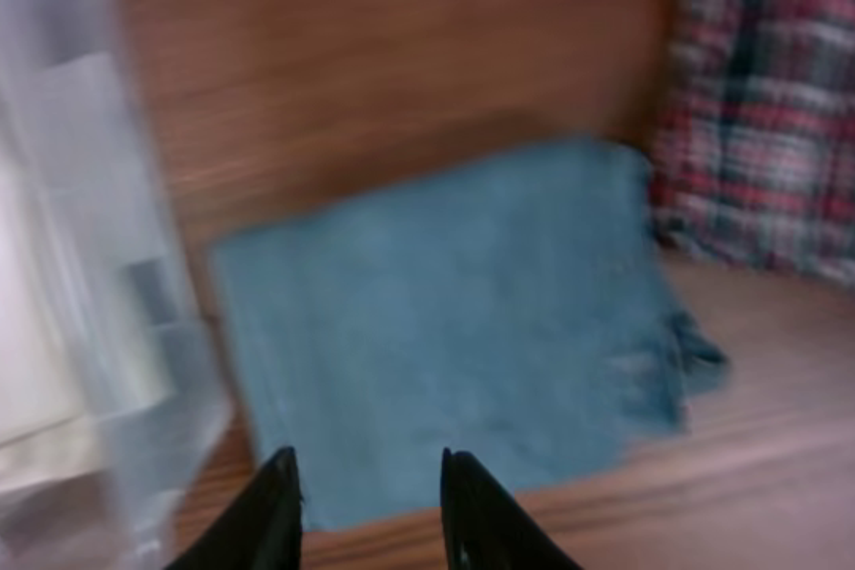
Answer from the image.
What lateral and vertical jog brings the TCP onto the line toward the plaid cloth at (x=773, y=189), in centimetres? Count right and up as positive.
(19.6, 0.8)

what is distance of the plaid cloth at (x=773, y=189) to the camera
Answer in centimetres.
25.6

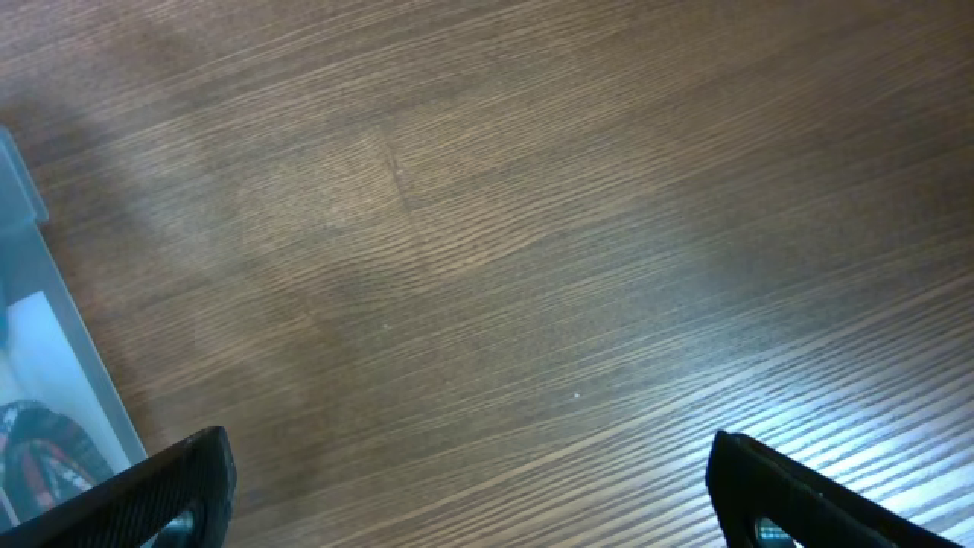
What lateral and vertical jog brings the TCP onto the line toward the plaid cloth at (x=52, y=463), in centimetres? Use signs: + is right and up.
(-22.2, -12.3)

what is distance of the plaid cloth at (x=52, y=463) to the camera
Answer in centimetres.
25.1

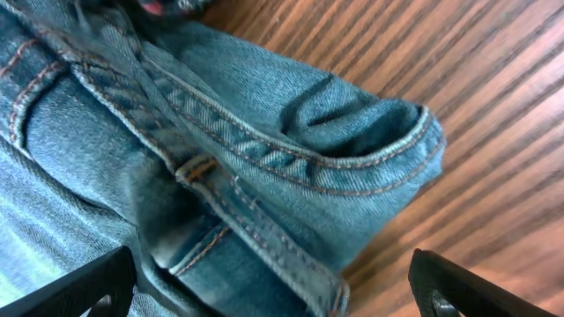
What lateral and vertical jog brings the TCP onto the line toward the denim at (x=283, y=197), in centimetres? Use signs: + is right and up.
(0.1, 2.3)

what is distance of the denim at (x=283, y=197) to the camera
Answer in centimetres.
8.8

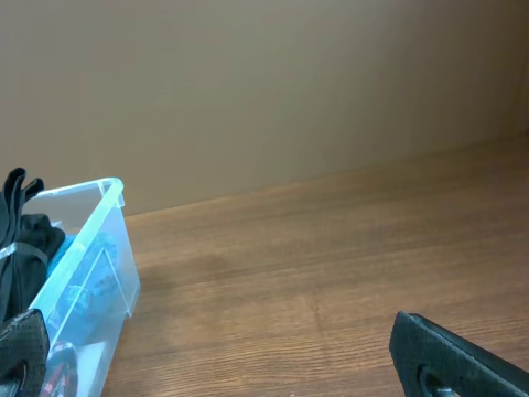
what is distance of the container at (x=88, y=296) to the camera
Answer in centimetres.
30.9

